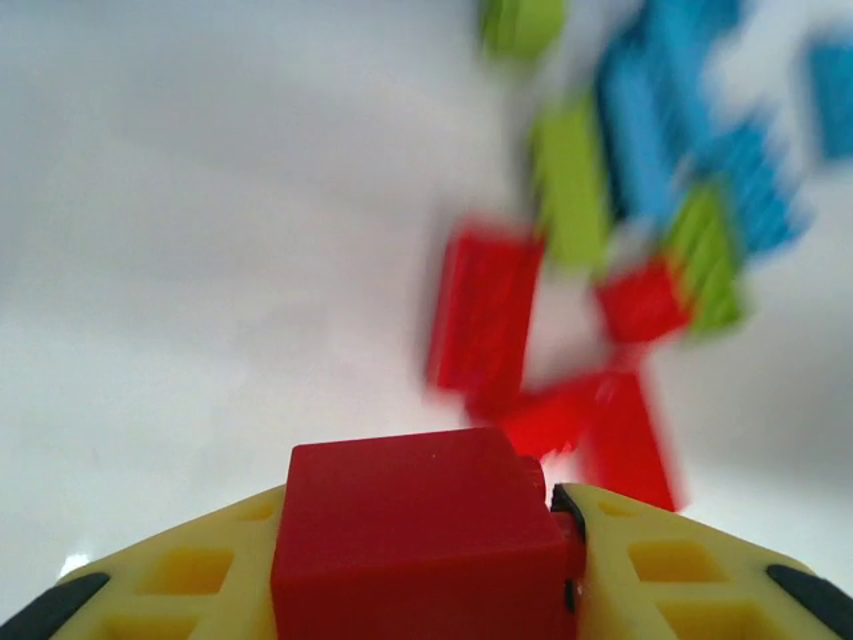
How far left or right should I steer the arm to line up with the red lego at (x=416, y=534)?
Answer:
0.3 centimetres to the left
